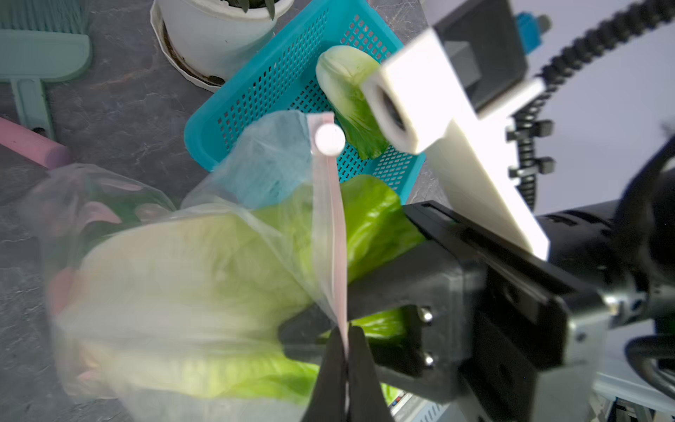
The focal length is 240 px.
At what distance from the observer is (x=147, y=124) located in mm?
311

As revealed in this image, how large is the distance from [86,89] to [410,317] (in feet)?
1.398

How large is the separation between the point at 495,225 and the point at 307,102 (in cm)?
38.2

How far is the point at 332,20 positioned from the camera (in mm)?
374

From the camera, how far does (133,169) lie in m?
0.297

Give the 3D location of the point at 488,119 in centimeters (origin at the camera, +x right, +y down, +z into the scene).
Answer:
(5.1, -2.8, 8.2)

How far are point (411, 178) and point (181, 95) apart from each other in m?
0.350

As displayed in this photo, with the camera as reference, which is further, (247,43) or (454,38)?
(247,43)

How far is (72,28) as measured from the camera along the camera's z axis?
11.34 inches

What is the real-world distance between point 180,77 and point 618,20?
0.425m

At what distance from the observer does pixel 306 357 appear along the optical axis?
10.0cm

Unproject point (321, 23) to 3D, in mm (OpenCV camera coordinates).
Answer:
(-29, -260, 356)

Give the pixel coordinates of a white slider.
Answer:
(330, 139)

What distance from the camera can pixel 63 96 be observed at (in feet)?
0.910

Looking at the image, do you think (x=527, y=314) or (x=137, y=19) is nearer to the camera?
(x=527, y=314)

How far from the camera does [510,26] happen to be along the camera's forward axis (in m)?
0.075

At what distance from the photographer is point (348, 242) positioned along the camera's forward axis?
0.100 m

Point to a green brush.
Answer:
(40, 55)

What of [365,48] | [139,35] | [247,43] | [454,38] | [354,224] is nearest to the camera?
[454,38]
